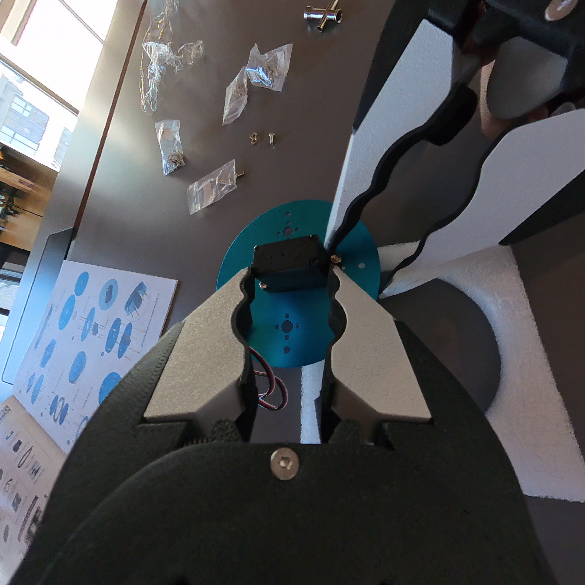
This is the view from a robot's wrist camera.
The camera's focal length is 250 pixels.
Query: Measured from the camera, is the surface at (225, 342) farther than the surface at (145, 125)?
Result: no
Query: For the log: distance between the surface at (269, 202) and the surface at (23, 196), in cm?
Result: roughly 661.2 cm
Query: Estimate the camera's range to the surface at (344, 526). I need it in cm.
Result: roughly 4.2 cm
